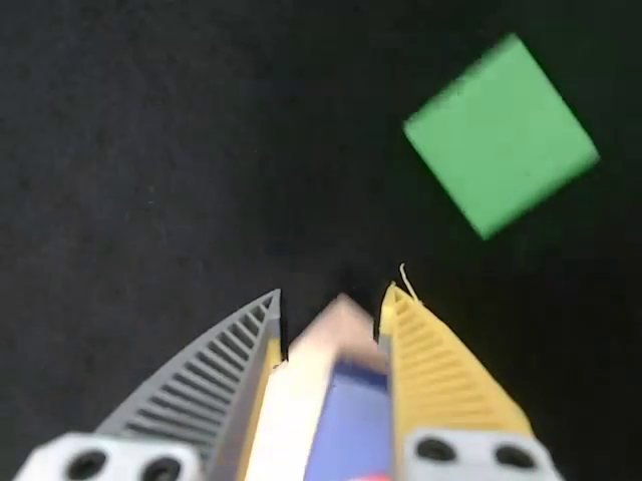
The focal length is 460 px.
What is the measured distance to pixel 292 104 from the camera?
125 mm

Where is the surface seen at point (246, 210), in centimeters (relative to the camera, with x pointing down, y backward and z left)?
(-0.7, -13.2, 1.9)

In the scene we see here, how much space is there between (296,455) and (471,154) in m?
0.102

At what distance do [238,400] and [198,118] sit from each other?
7.7 centimetres

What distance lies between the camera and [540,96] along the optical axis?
0.359 feet

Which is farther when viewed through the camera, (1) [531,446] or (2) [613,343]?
(2) [613,343]

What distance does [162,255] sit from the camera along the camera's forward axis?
0.136 metres

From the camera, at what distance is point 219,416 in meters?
0.085

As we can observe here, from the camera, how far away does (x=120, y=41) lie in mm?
126

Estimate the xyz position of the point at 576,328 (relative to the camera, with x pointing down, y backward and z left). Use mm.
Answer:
(26, -130, -75)

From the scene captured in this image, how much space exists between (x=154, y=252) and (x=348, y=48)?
0.079 meters

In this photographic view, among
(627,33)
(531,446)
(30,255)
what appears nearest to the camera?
(531,446)

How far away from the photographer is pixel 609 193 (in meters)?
0.122

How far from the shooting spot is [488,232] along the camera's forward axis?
12.6 centimetres

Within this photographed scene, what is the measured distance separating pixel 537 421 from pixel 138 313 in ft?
0.403

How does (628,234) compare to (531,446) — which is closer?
(531,446)

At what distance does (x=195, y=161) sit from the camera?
0.130 m

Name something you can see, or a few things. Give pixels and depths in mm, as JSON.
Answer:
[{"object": "green square", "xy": [501, 136], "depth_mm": 112}]
